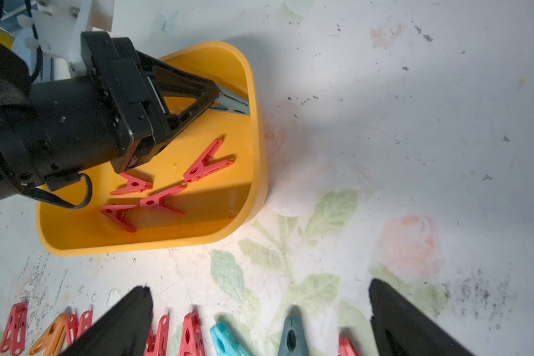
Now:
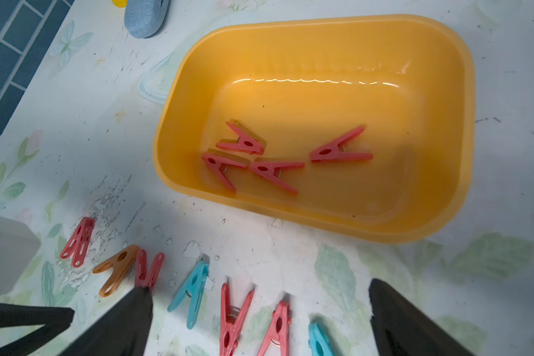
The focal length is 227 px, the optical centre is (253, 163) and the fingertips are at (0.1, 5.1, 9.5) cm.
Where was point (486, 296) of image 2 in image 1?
[333, 247]
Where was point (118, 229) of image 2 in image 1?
[49, 303]
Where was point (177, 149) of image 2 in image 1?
[69, 213]
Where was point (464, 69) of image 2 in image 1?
[245, 76]
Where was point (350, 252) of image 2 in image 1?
[234, 249]
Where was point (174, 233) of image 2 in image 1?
[96, 288]
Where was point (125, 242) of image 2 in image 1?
[57, 313]
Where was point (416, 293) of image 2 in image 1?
[286, 264]
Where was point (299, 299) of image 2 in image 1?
[205, 306]
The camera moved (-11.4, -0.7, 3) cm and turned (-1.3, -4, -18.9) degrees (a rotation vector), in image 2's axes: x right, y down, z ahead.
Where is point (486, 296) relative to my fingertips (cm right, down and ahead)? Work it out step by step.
In image 1: (333, 247)
Lens distortion: small
With the camera's turn undone = (333, 247) rotated by (1.3, 4, 18.9) degrees = (319, 267)
Disparity in x = 319 - 486 = -167 px
Pixels from centre = 319 - 253 = 66 px
Depth = (focal length × move right - pixels from centre × move ahead) / disparity = (227 × (-11.4) - 66 × 3) / (-167) = (-2587.8 - 198) / (-167) = -2785.8 / (-167) = 16.7 cm
Right of the camera ≈ 17.2 cm
Down from the camera ≈ 9.1 cm
Offset = (right, down, depth) - fingertips = (17.2, 9.1, 16.7) - (0.1, 5.1, 9.5) = (17.1, 4.0, 7.2) cm
If I closed now, would that point be between the fingertips? no
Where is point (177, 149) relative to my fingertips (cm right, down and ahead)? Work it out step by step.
In image 1: (69, 213)
Lens distortion: small
With the camera's turn undone = (69, 213) rotated by (1.3, 4, 18.9) degrees = (89, 149)
Disparity in x = 89 - 177 = -88 px
Pixels from centre = 89 - 253 = -164 px
Depth = (focal length × move right - pixels from centre × move ahead) / disparity = (227 × (-11.4) - (-164) × 3) / (-88) = (-2587.8 - (-492)) / (-88) = -2095.8 / (-88) = 23.8 cm
Right of the camera = (x - centre x) × depth / focal length = (177 - 253) × 23.8 / 227 = -8.0 cm
Down from the camera = (y - centre y) × depth / focal length = (149 - 163) × 23.8 / 227 = -1.5 cm
Offset = (right, down, depth) - fingertips = (-8.0, -1.5, 23.8) - (0.1, 5.1, 9.5) = (-8.1, -6.6, 14.3) cm
If I closed now, would that point be between the fingertips? no
